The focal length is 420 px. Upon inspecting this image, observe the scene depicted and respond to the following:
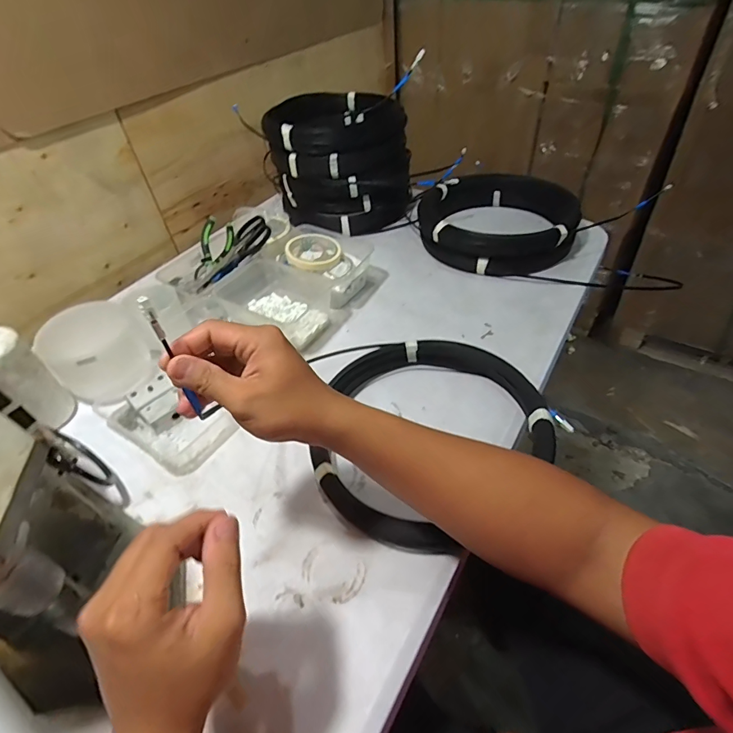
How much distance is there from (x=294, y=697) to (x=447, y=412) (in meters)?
0.335

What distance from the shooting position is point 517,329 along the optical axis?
2.075ft

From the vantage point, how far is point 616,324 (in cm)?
150.5

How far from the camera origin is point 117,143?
2.700ft

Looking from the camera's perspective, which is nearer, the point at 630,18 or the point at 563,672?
the point at 563,672

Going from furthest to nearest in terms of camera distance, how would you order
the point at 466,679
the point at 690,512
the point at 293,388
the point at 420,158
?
the point at 420,158
the point at 690,512
the point at 466,679
the point at 293,388

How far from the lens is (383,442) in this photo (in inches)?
12.64

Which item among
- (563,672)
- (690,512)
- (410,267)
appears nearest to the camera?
(563,672)

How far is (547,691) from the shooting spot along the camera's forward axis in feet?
1.500

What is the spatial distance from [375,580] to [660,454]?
1.181m

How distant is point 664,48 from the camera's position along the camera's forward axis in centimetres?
96.3

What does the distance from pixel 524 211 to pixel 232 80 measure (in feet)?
2.377

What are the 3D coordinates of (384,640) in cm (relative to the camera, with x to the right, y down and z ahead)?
(1.6, 24.1, 37.2)

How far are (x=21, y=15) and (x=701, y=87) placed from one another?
4.498ft

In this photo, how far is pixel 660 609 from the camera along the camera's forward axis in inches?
9.98

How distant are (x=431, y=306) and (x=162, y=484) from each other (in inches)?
18.33

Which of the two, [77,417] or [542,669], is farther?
[77,417]

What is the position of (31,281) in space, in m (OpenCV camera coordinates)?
(-0.625, -0.159, 0.789)

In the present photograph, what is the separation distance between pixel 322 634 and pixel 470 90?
1452 millimetres

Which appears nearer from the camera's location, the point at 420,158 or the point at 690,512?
the point at 690,512

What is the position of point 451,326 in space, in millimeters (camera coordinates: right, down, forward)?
(134, -63, 663)

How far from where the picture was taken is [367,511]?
43.7 centimetres

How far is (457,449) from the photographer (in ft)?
1.128
